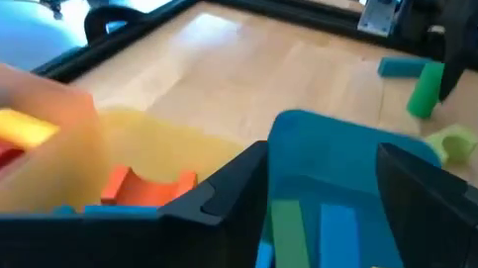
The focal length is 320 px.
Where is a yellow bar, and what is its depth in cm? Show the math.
Pixel: (9, 125)
Edge pixels: (13, 144), (24, 114)
Apparent size = √((24 − 13)² + (144 − 114)²) = 32 px
Real size ≈ 2.6 cm
Depth = focal length × real size ÷ apparent size = 320 × 2.6 ÷ 32 = 26.0 cm
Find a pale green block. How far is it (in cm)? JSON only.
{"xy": [453, 141], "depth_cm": 31.6}
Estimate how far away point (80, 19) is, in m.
2.15
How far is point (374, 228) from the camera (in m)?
0.26
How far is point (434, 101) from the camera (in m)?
0.37
